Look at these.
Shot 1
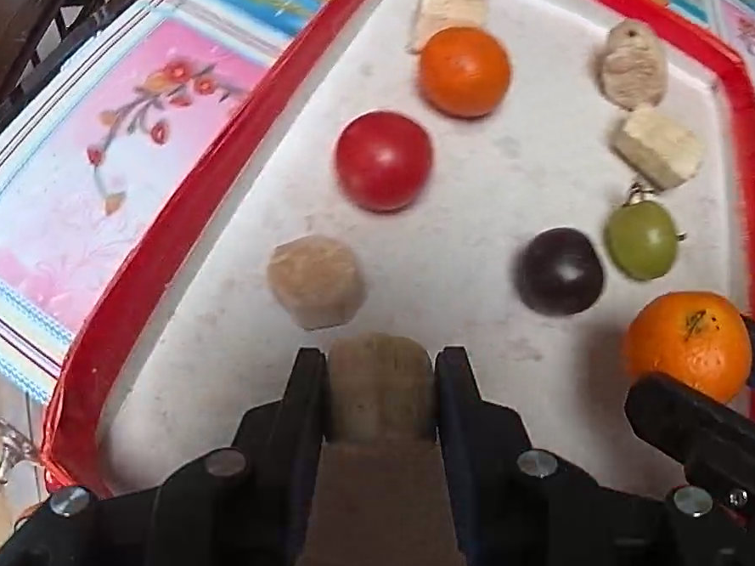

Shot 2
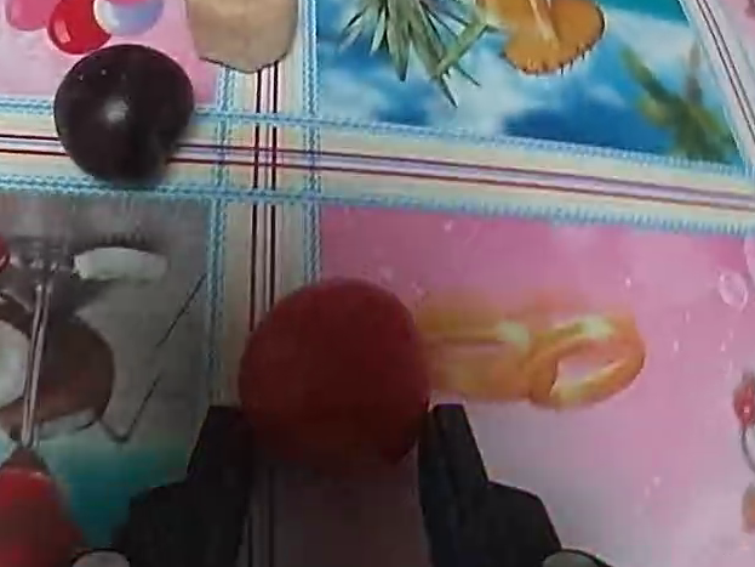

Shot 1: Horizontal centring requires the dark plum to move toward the left.
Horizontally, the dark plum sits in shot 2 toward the left.
